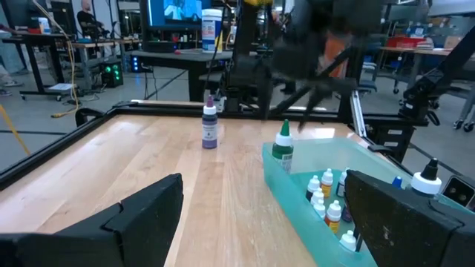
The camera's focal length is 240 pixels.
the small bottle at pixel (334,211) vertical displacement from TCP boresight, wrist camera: down by 14.8 centimeters
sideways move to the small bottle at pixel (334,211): right by 11.5 centimeters
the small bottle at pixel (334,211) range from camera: 31.8 centimeters
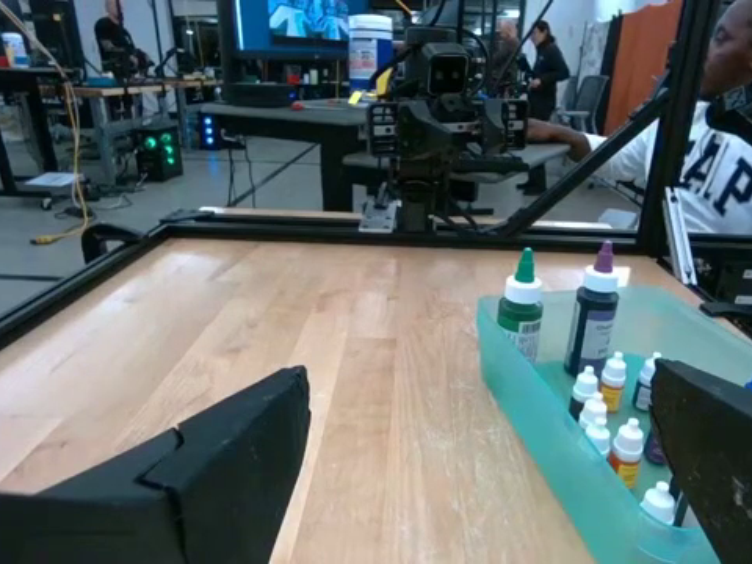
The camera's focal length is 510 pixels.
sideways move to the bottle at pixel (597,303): right by 12.4 centimeters
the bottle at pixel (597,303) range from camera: 40.8 centimeters
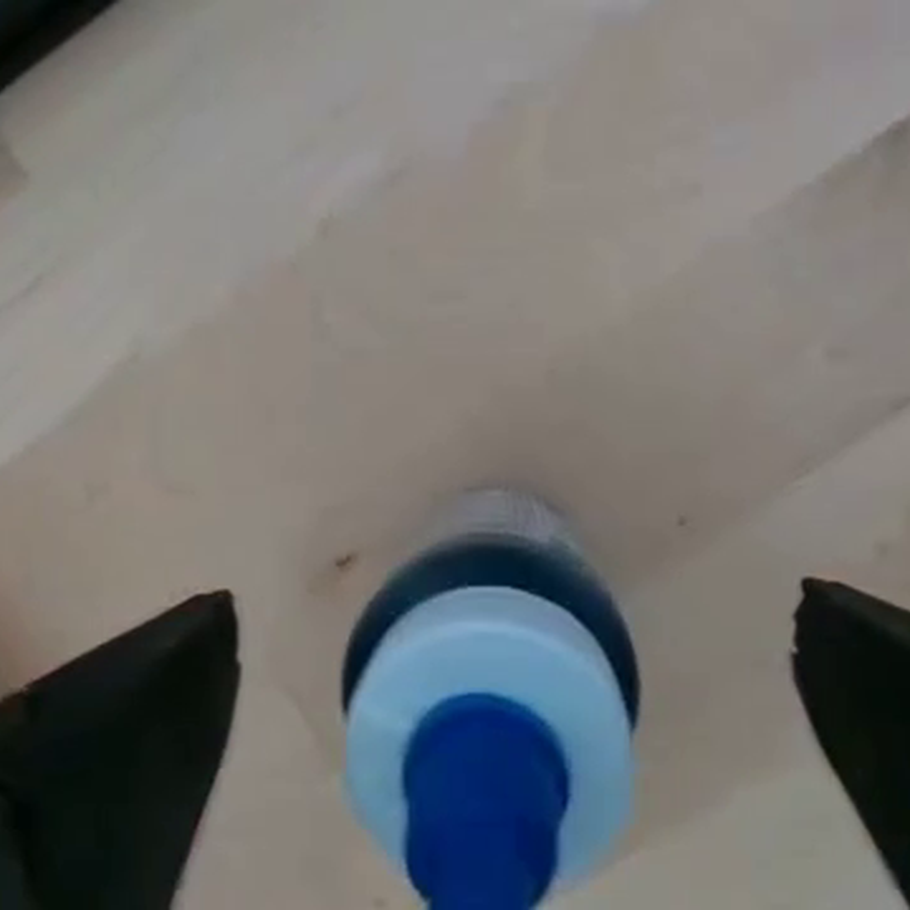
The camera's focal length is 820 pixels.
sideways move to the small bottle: left by 0.5 centimeters
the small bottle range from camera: 7.2 centimeters
